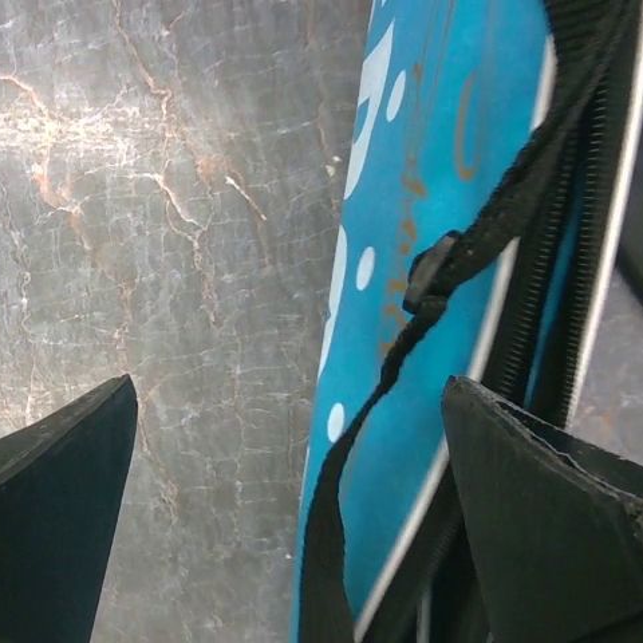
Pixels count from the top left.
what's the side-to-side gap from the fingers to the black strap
0.04 m right
